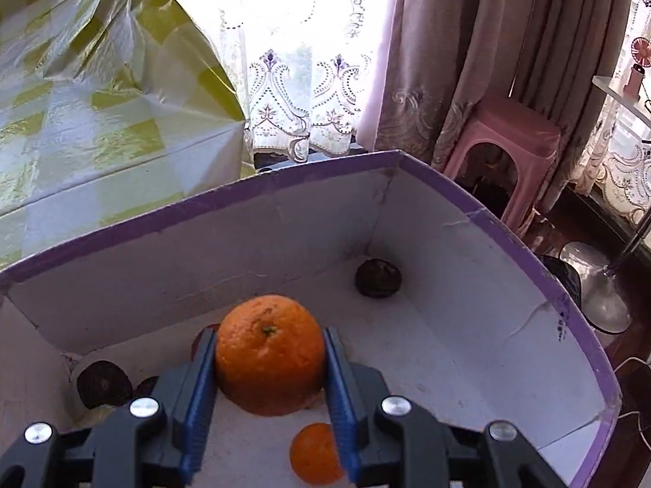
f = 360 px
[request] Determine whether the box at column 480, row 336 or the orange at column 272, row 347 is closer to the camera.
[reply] orange
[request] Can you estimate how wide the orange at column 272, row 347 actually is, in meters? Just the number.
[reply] 0.032
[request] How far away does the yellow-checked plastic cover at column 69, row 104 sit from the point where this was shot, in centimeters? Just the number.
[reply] 32.3
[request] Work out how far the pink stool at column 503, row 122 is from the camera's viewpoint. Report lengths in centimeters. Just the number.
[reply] 81.6
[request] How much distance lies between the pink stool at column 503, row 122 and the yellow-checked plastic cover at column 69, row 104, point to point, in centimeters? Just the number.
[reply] 101.6
